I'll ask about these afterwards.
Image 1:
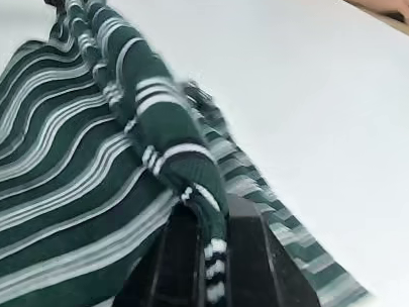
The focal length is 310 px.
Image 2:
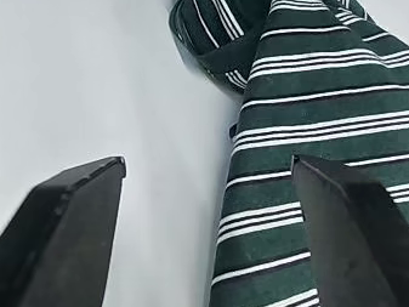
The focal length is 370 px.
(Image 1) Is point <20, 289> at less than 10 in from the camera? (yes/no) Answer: Yes
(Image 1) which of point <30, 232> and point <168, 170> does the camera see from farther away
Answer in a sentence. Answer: That would be point <30, 232>.
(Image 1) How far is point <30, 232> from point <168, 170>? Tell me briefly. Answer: About 4.3 in.
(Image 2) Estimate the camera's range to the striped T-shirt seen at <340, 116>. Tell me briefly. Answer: 8.2 in or so.
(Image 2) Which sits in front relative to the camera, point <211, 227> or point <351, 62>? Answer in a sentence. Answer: It looks like point <211, 227> is nearer.
